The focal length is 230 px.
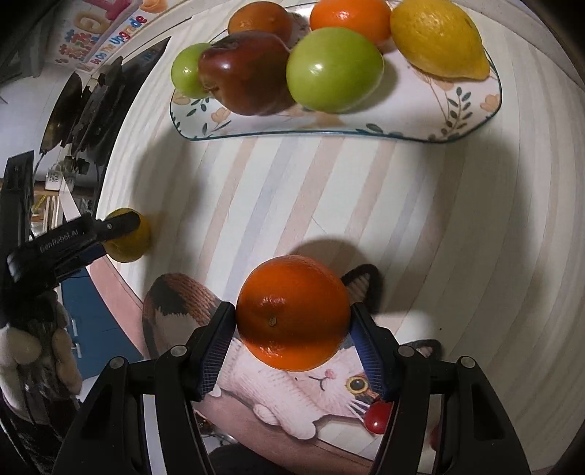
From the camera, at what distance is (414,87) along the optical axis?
101 millimetres

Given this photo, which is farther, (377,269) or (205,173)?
(205,173)

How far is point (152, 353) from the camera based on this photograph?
206mm

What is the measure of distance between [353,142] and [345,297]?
0.092m

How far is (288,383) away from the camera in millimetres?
141

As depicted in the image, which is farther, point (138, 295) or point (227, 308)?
point (138, 295)

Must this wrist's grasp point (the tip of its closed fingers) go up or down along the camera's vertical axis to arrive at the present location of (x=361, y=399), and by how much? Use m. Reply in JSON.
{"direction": "down", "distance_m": 0.065}

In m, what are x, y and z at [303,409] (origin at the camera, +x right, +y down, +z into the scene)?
(0.009, 0.119, 0.137)

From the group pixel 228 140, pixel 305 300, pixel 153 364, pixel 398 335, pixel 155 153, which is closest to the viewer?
pixel 153 364

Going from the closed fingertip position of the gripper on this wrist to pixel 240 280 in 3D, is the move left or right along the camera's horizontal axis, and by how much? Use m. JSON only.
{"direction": "left", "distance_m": 0.036}

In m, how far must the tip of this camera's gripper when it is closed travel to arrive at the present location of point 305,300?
0.041

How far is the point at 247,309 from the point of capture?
97mm

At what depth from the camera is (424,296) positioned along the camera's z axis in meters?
0.110

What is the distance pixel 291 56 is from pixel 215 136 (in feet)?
0.261

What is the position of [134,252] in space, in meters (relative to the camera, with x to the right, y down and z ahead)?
(-0.146, 0.004, 0.175)

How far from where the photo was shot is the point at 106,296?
256mm

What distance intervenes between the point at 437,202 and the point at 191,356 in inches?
5.53

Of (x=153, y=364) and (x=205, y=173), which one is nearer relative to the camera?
(x=153, y=364)

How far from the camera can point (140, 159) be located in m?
0.216

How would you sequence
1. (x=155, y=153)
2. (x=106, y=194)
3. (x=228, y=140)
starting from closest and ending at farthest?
(x=228, y=140)
(x=155, y=153)
(x=106, y=194)

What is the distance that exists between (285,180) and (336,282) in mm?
76

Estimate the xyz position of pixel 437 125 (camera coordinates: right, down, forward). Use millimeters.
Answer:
(84, -70, 96)

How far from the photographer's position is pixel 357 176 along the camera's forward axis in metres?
0.125

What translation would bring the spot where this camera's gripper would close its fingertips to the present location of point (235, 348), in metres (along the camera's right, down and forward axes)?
(-0.043, 0.040, 0.029)

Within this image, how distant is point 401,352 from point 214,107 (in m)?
0.208

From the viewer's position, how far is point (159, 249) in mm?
192

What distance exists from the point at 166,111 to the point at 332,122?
0.207m
